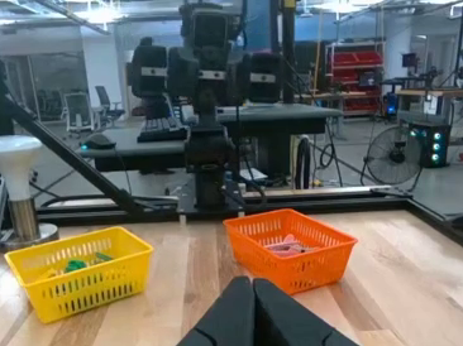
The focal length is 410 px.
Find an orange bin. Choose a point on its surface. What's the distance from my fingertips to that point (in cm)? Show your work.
Where the fingertips would meet: at (252, 293), depth ≈ 10.9 cm
Orange bin: at (301, 272), depth ≈ 47.8 cm
Forward = object depth - fingertip depth = 47.8 - 10.9 = 36.9 cm
Right of the fingertips ≈ 9.3 cm
Down from the fingertips ≈ 3.8 cm
Total distance = sqrt(forward^2 + right^2 + down^2) = sqrt(36.9^2 + 9.3^2 + 3.8^2) = 38.2 cm
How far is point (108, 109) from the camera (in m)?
4.472
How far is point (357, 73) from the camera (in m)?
4.775
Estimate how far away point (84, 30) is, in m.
4.302
